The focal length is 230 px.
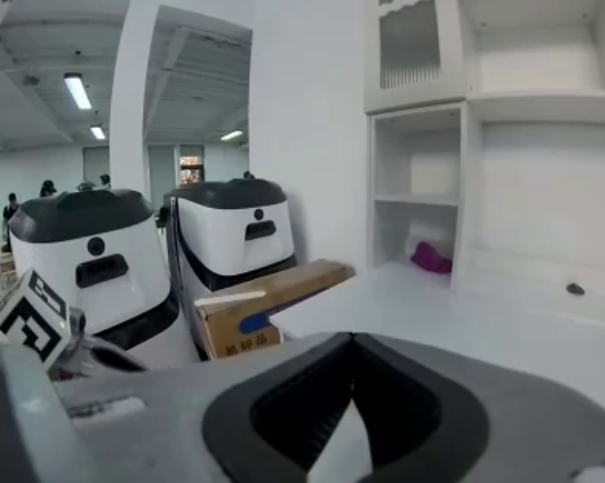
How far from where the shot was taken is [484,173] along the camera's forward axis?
56.2 cm

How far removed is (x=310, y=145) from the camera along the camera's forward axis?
45.93 inches

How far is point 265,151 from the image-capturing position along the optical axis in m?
1.561

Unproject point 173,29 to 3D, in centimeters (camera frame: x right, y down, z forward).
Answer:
(-133.8, -189.0, 160.7)

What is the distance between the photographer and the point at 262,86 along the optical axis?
1.481 metres

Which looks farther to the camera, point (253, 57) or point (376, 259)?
point (253, 57)

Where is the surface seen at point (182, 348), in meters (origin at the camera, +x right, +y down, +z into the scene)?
(-0.481, 0.420, 0.876)

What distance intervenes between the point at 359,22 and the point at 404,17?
0.500 metres

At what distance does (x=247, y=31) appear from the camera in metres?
1.535

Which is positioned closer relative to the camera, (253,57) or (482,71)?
(482,71)

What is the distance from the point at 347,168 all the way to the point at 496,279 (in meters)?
0.745

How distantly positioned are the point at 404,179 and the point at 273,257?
0.707 metres

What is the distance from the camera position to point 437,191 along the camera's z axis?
703 mm

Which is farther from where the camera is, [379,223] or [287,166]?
[287,166]

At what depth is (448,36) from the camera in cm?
34.9

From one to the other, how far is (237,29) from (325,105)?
1.368 m

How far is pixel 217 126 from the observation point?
15.929 ft

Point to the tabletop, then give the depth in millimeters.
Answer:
(551, 336), 287 millimeters
